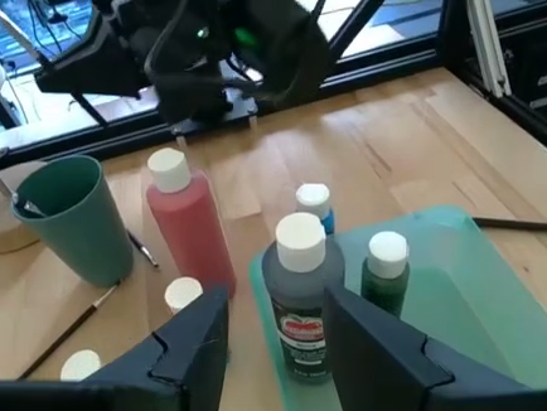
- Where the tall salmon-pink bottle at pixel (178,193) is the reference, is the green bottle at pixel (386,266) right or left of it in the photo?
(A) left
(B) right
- B
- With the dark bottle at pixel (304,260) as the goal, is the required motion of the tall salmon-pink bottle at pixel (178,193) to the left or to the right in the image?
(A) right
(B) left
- A
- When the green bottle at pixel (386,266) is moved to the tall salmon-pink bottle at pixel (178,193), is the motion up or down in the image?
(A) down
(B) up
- B
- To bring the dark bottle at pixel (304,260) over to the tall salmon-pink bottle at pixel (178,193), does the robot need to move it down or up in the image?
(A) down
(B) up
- B
